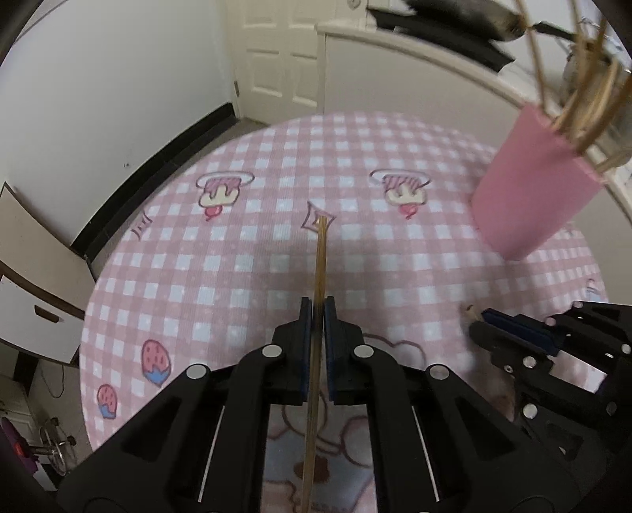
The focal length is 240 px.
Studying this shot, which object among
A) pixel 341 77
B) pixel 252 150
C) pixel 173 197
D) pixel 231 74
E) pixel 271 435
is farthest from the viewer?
pixel 231 74

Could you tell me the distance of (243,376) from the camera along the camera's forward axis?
6.5 centimetres

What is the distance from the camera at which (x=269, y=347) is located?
0.08 m

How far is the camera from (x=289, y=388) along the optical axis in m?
0.07

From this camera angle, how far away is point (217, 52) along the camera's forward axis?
101.7 centimetres

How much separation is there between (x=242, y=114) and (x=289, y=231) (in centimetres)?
158.1

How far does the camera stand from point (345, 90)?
0.41m

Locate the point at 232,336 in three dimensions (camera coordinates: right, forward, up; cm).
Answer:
(-5.2, 13.3, -5.6)

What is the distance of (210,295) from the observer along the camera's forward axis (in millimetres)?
145

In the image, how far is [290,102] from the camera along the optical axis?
1138mm

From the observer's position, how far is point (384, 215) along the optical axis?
0.18 metres

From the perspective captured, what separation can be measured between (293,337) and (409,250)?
10.8cm

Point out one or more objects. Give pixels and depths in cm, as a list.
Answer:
- white door (277, 55): 92.1 cm
- counter (415, 51): 27.5 cm
- pink checked tablecloth (237, 253): 16.1 cm
- long wooden chopstick (321, 261): 14.2 cm

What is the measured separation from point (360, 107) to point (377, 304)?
0.42 m

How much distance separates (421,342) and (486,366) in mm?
55

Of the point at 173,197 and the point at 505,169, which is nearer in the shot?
the point at 505,169

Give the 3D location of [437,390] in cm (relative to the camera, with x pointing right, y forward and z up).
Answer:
(3.5, 5.7, -4.4)

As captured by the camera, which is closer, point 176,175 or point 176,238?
point 176,238
